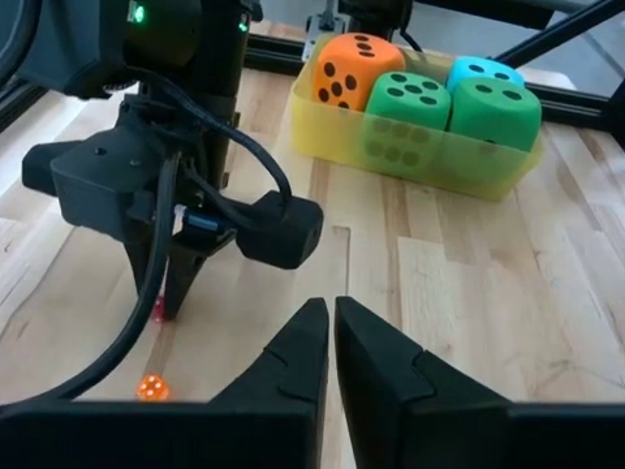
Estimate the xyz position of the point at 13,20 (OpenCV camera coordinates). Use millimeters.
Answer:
(-113, -81, 153)

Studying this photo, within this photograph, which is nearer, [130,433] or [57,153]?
[130,433]

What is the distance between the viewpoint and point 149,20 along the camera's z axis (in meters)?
0.170

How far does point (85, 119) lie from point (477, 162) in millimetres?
415

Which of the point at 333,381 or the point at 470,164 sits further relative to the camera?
the point at 470,164

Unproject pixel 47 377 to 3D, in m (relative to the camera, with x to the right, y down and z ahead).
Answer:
(-0.167, 0.090, 0.256)

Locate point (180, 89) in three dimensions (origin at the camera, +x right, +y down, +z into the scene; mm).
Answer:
(-69, -75, 215)

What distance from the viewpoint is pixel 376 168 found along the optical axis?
1.487 ft

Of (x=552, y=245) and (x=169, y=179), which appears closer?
(x=169, y=179)

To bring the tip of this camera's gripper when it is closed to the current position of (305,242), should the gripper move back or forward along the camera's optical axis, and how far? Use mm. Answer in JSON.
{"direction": "forward", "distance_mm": 125}

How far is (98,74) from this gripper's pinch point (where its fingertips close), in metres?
0.129

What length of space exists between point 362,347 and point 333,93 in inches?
17.84

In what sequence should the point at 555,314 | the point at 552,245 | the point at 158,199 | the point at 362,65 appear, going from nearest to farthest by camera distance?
the point at 158,199 → the point at 555,314 → the point at 552,245 → the point at 362,65

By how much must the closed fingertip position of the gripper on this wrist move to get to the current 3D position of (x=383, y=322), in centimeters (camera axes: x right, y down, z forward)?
(1.0, -0.2, -2.1)

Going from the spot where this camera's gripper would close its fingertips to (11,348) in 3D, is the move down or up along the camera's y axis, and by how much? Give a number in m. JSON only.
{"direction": "down", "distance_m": 0.055}

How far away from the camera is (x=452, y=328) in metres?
0.332

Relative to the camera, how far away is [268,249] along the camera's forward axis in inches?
9.24

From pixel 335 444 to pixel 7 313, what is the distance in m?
0.240

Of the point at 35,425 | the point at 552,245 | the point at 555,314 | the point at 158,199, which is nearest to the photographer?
the point at 35,425

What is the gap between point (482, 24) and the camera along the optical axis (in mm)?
891

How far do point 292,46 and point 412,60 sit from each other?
17.8 cm

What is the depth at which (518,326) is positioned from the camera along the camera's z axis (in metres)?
0.344

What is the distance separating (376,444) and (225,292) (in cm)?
26.2

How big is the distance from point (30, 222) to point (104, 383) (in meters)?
0.168

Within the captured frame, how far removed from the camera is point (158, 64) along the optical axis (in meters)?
0.191

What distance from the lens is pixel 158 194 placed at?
0.190 metres

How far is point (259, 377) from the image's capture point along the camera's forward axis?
6.4cm
